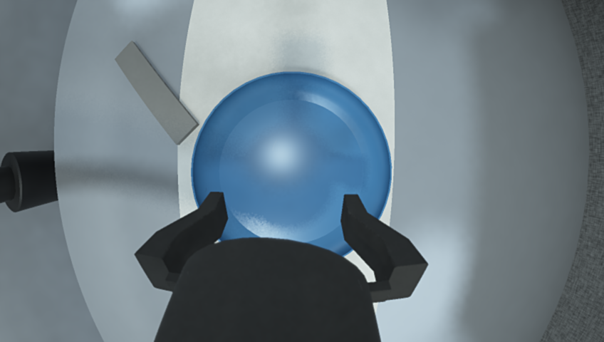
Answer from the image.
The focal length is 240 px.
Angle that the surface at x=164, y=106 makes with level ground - 0°
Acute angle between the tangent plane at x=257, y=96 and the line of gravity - 61°
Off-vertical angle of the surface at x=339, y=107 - 64°
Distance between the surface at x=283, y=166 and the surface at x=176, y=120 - 10.8 cm
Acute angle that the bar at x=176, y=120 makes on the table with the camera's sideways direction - 48°
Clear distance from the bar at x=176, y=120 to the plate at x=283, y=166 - 1.3 cm
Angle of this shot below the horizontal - 82°
